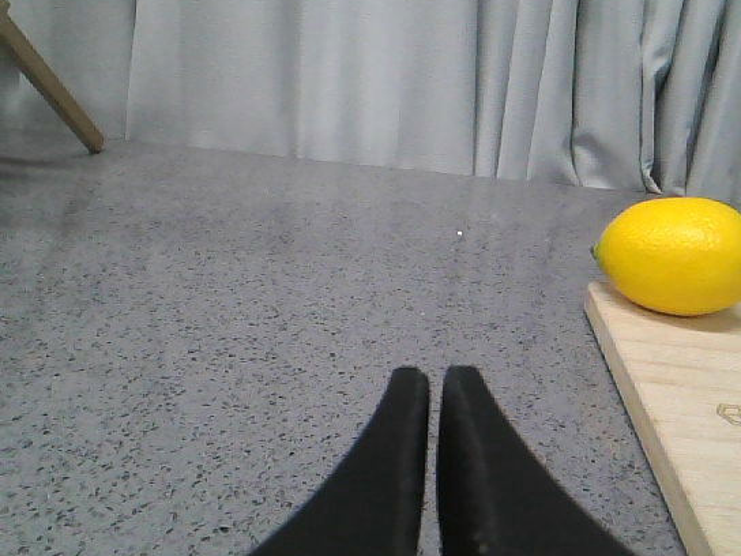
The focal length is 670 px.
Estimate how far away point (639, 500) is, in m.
0.262
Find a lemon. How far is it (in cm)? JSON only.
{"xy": [681, 256], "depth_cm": 35.5}
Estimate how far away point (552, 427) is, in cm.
30.3
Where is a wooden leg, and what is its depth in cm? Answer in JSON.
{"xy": [48, 89], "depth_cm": 57.1}
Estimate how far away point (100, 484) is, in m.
0.243
